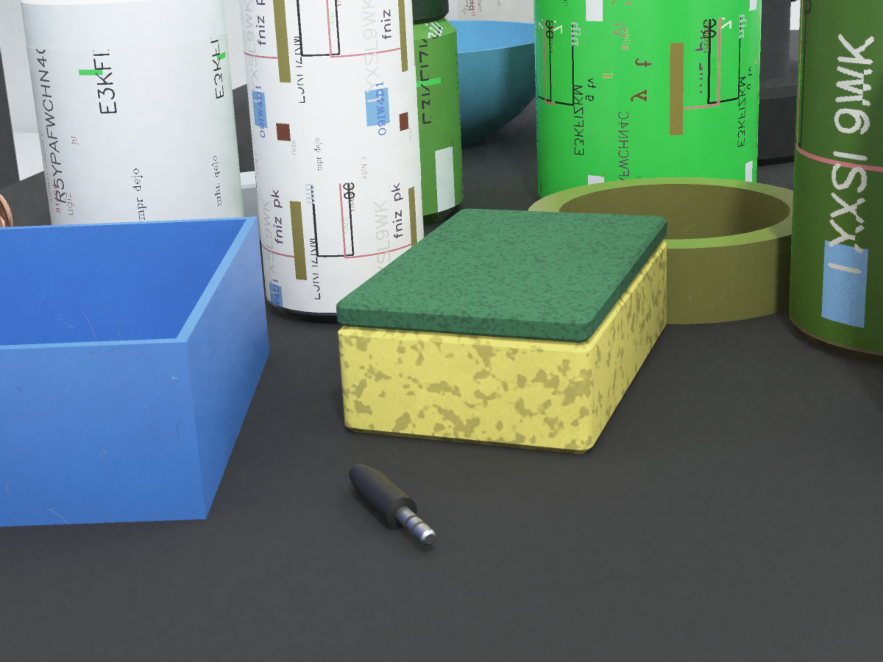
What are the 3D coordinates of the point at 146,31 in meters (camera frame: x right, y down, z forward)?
(-0.094, -0.095, 0.438)

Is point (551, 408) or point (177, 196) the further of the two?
point (177, 196)

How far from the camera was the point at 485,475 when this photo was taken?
12.79 inches

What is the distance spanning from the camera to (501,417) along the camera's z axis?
335mm

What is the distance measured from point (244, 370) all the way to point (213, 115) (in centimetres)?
12.7

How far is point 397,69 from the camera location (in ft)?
1.374

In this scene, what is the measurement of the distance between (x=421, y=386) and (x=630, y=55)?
0.218m

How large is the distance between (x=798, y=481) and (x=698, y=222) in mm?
198

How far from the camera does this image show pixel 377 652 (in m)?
0.254

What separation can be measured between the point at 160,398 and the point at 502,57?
1.282 ft

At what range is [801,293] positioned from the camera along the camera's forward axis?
39.6cm

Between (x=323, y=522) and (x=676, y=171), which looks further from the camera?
(x=676, y=171)

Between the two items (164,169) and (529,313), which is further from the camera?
(164,169)

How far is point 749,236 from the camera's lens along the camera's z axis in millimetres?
423

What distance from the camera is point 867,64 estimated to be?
35.7 centimetres

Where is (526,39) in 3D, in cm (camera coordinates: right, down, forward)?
(4.6, -15.7, 74.3)

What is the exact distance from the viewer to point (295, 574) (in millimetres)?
284
